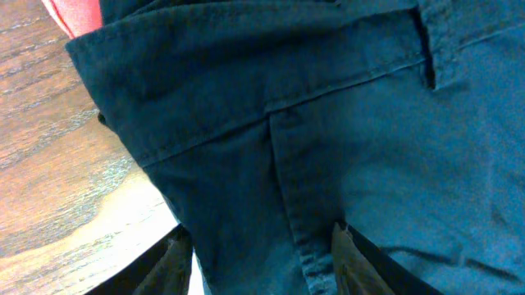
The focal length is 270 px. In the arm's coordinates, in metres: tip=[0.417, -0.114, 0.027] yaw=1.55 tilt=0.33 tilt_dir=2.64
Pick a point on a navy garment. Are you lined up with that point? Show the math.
Navy garment: pixel (305, 114)
Going straight down, the gripper lands at: (259, 244)
Gap right in the picture ~ 0.013 m
Gap up in the picture ~ 0.045 m
Picture right, in the arm's axes = (cos(yaw), sin(yaw)) = (cos(1.55), sin(1.55)) = (0.021, 1.000)
Picture up, in the arm's axes = (-sin(yaw), cos(yaw)) = (-1.000, 0.021)
Move = gap right * picture right + gap up * picture up = 0.013 * (0.021, 1.000) + 0.045 * (-1.000, 0.021) = (-0.045, 0.014) m
Target = tip + move = (0.417, -0.114) + (-0.045, 0.014) = (0.372, -0.100) m
Distance to move = sqrt((-0.045)**2 + 0.014**2) = 0.047 m
Lined up (within 0.02 m)? 0.047 >= 0.02, so no
